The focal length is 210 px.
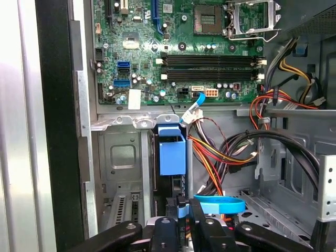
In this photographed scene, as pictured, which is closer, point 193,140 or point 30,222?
point 193,140

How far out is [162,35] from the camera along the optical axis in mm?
286

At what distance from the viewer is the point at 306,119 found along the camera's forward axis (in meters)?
0.23

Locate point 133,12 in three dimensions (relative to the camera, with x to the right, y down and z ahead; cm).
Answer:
(-4.6, -15.7, 27.8)

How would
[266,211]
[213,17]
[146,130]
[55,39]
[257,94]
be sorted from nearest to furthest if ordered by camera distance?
[55,39]
[146,130]
[266,211]
[213,17]
[257,94]

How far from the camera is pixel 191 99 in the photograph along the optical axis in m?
0.30

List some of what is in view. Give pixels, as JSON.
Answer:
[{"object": "blue flat cable", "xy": [220, 204]}]

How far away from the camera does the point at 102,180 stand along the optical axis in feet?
1.01

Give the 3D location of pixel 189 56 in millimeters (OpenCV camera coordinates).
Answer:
(30, -101, 289)

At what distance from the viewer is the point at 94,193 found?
0.15 m

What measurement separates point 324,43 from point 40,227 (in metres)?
0.53

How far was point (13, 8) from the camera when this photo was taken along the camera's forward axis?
0.27 metres

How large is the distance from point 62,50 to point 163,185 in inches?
4.72

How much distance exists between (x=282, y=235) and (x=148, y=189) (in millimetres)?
173

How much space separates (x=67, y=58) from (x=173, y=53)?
0.613ft

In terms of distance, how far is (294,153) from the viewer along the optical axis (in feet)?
0.78

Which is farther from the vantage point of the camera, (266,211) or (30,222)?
(30,222)

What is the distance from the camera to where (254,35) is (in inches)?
11.58
